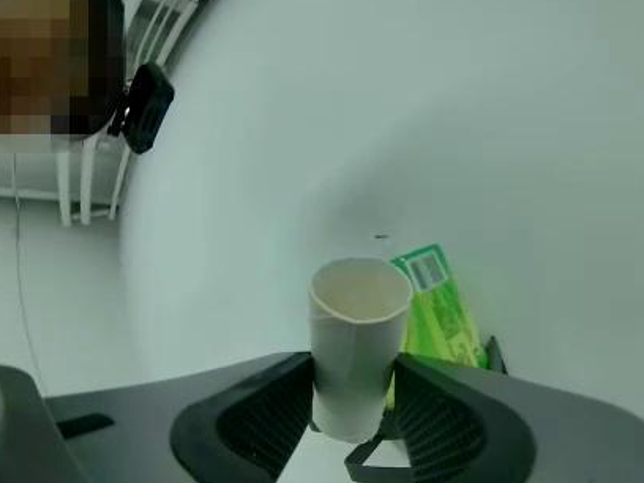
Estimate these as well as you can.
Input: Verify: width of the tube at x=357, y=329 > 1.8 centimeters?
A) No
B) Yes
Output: B
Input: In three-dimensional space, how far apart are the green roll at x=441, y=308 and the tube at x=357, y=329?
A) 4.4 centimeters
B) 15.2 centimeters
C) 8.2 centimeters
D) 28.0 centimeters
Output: C
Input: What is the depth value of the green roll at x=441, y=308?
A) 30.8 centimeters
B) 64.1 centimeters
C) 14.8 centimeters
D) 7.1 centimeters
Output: C
